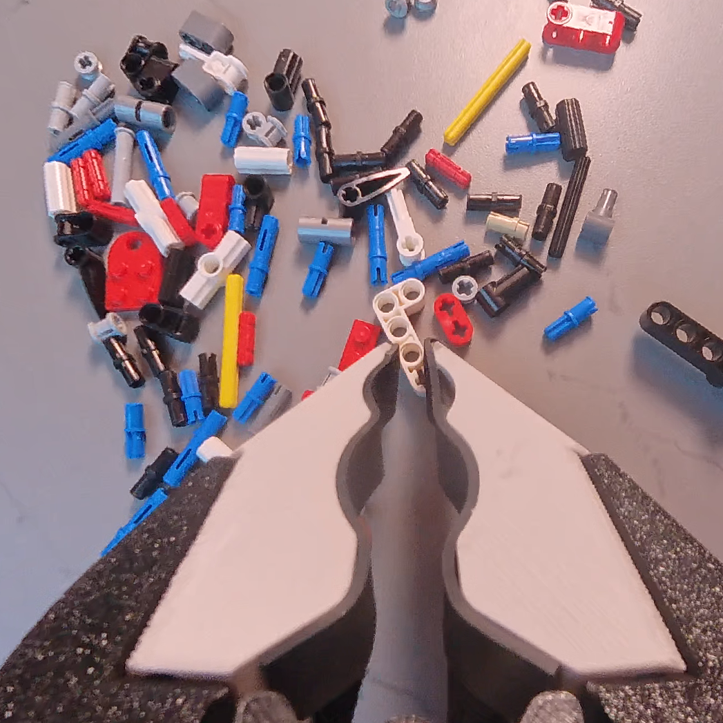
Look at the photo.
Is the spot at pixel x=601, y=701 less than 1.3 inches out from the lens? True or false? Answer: false
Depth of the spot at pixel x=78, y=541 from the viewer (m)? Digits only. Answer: 0.166
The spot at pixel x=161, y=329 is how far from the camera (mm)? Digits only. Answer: 168
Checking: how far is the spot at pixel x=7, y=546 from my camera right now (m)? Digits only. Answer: 0.169
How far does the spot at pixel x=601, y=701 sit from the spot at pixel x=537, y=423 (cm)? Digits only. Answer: 5.3
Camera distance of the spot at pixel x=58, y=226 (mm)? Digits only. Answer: 182
